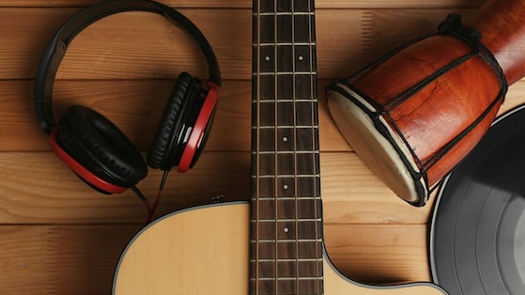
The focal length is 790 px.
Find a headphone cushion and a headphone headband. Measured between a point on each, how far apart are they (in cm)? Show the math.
Headphone cushion: pixel (169, 124), depth ≈ 71.4 cm
Headphone headband: pixel (84, 23), depth ≈ 77.1 cm
Gap across the image ≈ 13.7 cm
Depth gap = 77.1 - 71.4 = 5.7 cm
Total distance = √(gap across the image² + depth gap²) = √(13.7² + 5.7²) = 14.8 cm
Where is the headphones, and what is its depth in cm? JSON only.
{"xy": [102, 135], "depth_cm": 73.4}
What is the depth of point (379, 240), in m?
0.822
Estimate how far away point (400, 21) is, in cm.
82.8
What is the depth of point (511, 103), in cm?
82.1
